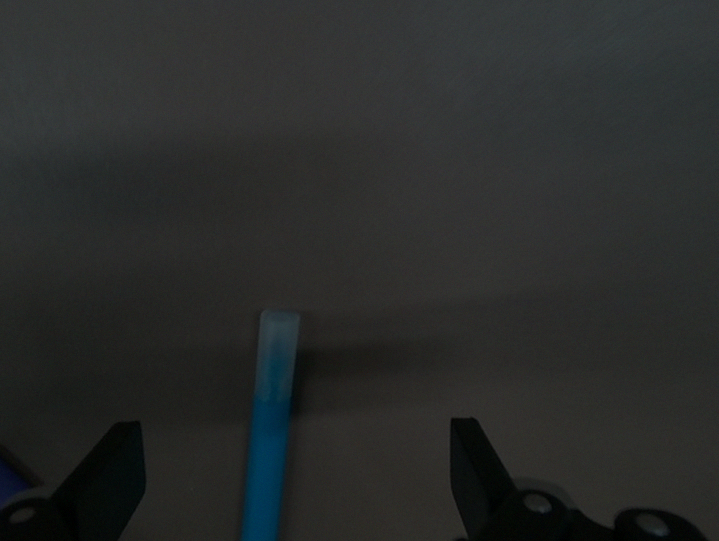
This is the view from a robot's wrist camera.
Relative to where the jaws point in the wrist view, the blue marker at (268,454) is 3.6 cm down.
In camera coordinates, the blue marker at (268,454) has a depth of 21.6 cm.
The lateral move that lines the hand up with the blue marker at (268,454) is 1.5 cm to the left.
